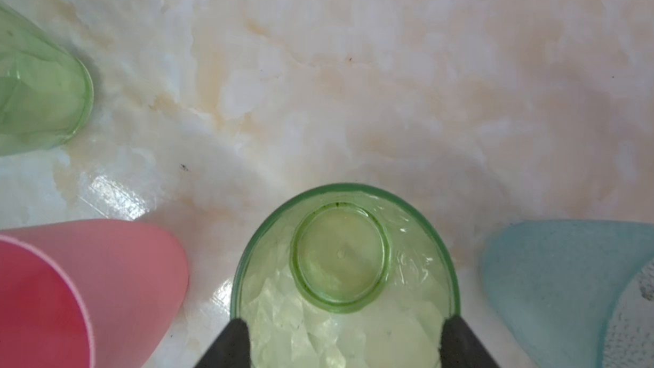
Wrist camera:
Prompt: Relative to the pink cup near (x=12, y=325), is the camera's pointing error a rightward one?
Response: Yes

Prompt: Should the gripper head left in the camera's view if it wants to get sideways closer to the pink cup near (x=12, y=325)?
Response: Yes

